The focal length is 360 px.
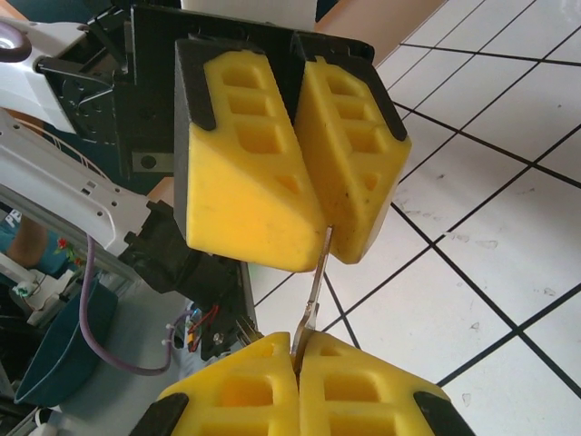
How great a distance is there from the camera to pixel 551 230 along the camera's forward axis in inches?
9.56

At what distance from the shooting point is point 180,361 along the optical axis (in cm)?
46.5

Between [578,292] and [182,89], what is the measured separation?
0.243 m

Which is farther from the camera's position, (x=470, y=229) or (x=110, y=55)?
(x=470, y=229)

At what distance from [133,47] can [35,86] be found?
153 mm

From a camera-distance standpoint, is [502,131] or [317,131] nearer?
[317,131]

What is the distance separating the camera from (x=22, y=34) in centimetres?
23.1

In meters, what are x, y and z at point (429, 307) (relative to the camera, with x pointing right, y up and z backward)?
(0.106, -0.065, -0.270)

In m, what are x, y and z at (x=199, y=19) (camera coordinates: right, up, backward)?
(-0.029, 0.064, -0.113)

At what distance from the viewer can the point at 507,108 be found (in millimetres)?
344

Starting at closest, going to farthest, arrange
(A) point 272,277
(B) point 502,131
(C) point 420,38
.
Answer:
(B) point 502,131 → (A) point 272,277 → (C) point 420,38

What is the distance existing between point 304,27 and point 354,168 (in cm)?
8.2

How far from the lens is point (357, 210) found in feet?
0.265

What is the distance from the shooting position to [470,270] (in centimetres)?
26.6

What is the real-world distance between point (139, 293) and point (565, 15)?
0.786m

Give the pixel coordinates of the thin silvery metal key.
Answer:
(314, 282)

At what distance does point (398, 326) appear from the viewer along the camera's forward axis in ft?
0.915

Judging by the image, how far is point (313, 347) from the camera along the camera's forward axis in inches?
3.21
